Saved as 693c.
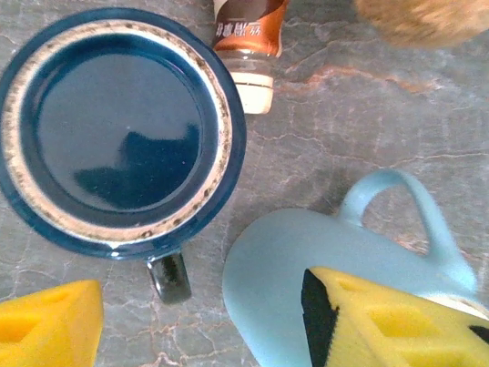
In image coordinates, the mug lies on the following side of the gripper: left.
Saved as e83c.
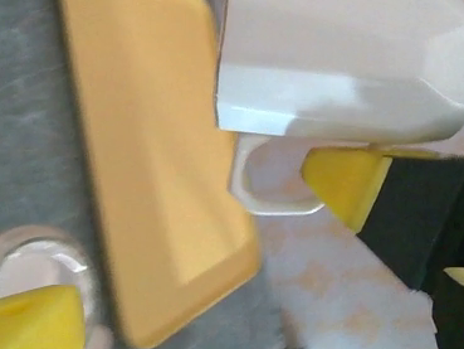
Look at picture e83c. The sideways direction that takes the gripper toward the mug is right.
